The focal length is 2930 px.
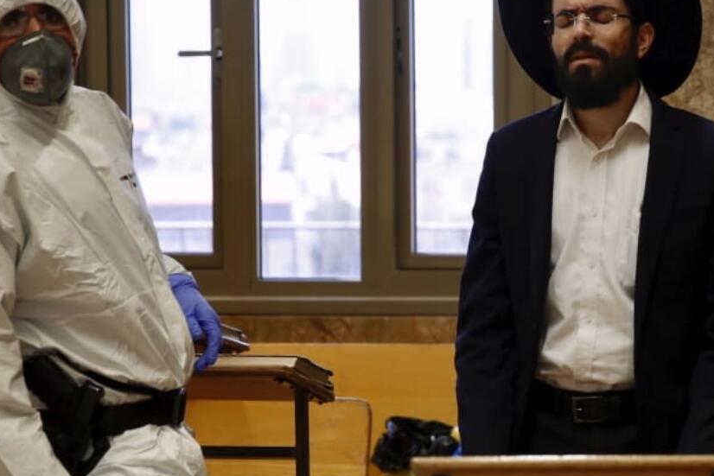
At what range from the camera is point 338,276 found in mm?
10160

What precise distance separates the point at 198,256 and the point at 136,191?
16.9ft

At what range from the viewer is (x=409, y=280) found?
32.9ft

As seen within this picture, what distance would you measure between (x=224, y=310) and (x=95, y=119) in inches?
197

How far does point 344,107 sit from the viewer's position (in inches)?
398

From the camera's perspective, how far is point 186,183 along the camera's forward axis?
10287mm

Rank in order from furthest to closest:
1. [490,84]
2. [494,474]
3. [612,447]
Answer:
[490,84]
[612,447]
[494,474]

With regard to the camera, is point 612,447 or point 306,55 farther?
point 306,55

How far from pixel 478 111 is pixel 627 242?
5.46 m

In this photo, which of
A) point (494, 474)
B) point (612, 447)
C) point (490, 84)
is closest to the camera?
point (494, 474)

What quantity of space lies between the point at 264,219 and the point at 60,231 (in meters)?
5.68

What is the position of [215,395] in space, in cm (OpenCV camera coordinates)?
(-29, 32, 599)

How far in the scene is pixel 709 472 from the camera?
3.62 m

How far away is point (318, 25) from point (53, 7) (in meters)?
5.38

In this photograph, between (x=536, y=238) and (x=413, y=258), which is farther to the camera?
(x=413, y=258)

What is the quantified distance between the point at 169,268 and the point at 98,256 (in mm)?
902

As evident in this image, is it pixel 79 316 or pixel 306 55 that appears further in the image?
pixel 306 55

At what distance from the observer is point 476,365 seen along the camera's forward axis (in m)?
4.65

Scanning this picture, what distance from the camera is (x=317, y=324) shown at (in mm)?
9964

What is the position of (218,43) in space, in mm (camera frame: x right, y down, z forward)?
(-479, -671, 10107)

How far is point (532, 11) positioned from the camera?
16.7 ft

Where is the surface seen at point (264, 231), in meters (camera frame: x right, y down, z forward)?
(-0.32, -0.02, 10.22)

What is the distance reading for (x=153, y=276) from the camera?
479 cm
